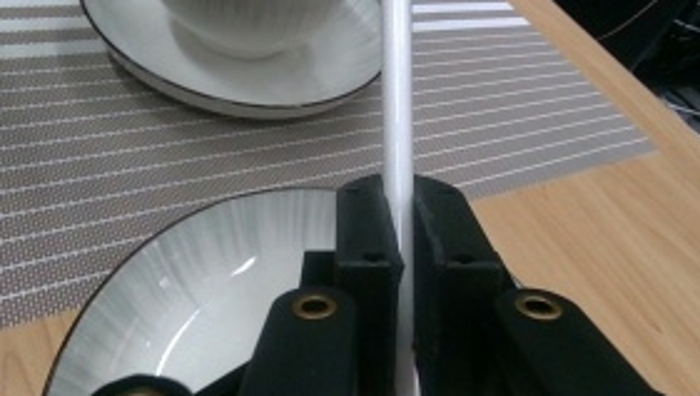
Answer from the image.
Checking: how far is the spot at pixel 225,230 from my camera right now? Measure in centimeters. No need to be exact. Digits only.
20
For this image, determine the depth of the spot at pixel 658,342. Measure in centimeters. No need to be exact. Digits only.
28
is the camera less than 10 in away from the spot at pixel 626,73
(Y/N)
N
